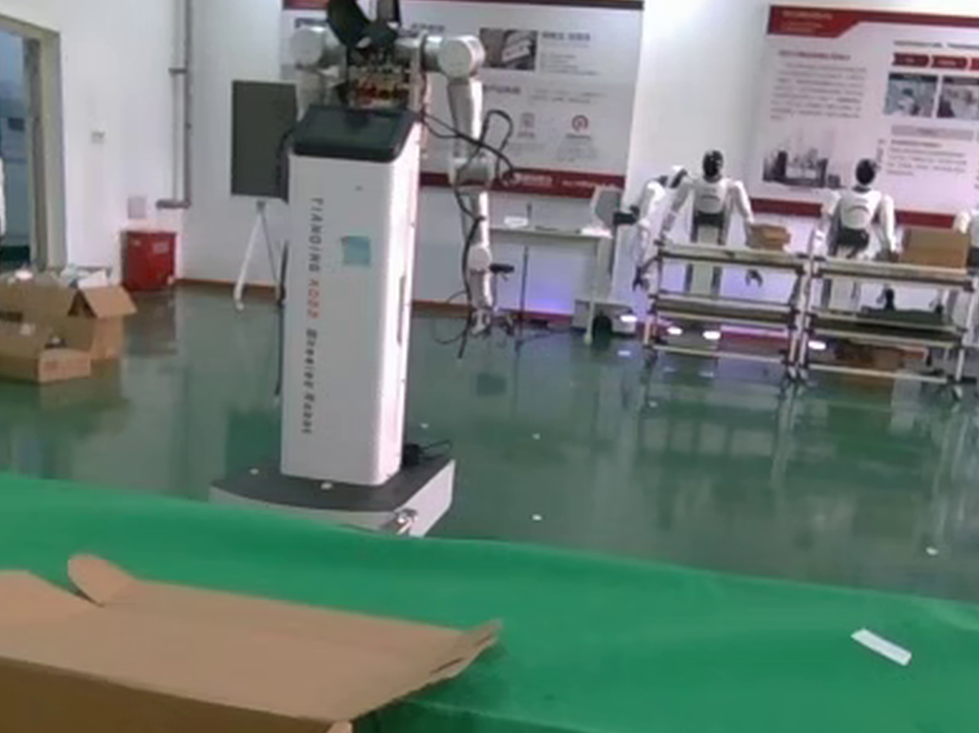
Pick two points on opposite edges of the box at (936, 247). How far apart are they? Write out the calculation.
Physical size ≈ 38.2 cm
Opposite edges: (901, 244), (968, 251)
Size in pixels = √((968 - 901)² + (251 - 244)²) = 67 px
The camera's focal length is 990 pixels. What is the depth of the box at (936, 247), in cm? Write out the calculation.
Distance from the camera = focal length × physical size / size in pixels = 990 × 38.2 / 67 = 564.4 cm
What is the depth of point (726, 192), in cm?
604.4
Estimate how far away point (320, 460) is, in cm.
263.3
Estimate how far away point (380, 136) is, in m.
2.392
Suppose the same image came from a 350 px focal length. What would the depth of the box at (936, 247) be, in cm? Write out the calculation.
Distance from the camera = focal length × physical size / size in pixels = 350 × 38.2 / 67 = 199.6 cm
